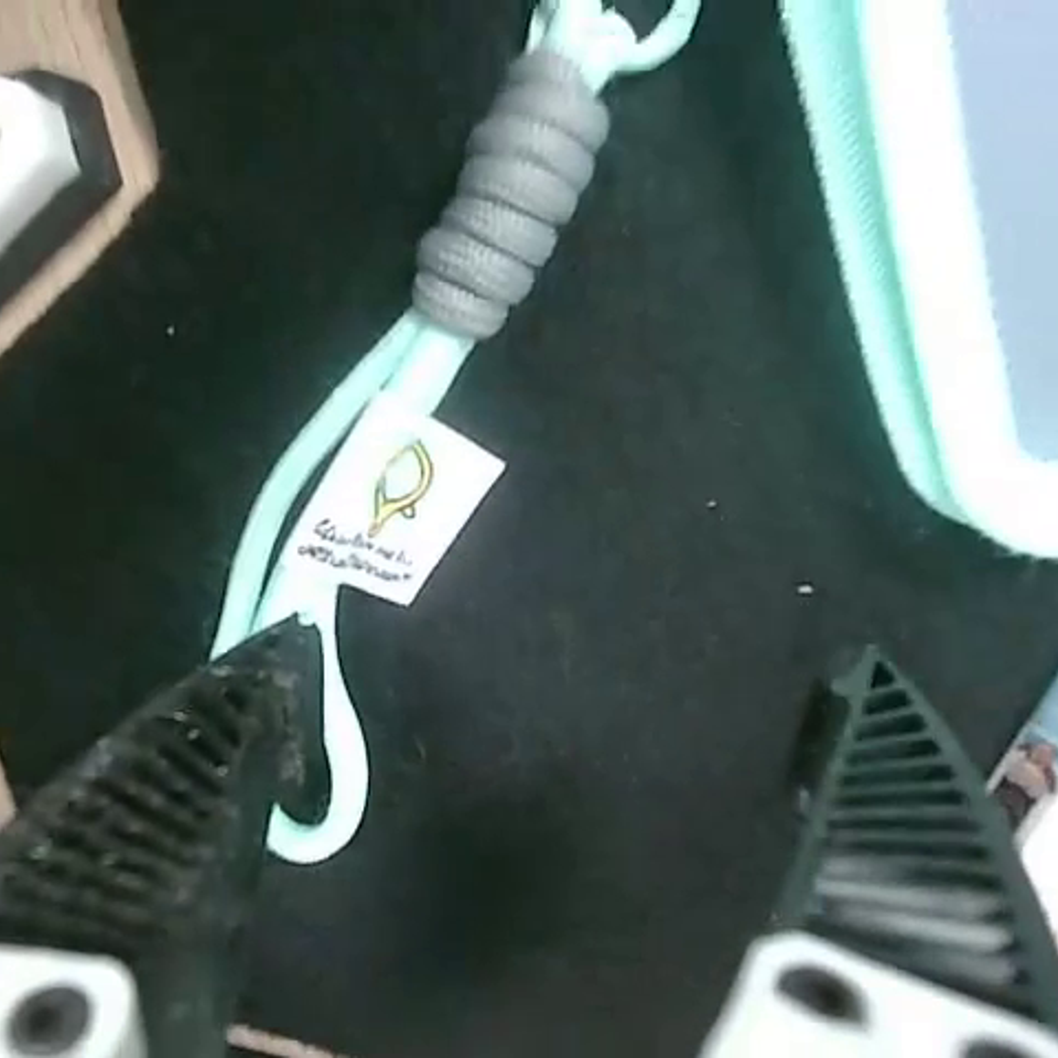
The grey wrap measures 17 mm across.
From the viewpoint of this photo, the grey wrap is 140 mm away.
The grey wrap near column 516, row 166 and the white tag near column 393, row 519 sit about 56 mm from each other.
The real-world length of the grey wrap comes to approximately 39 mm.
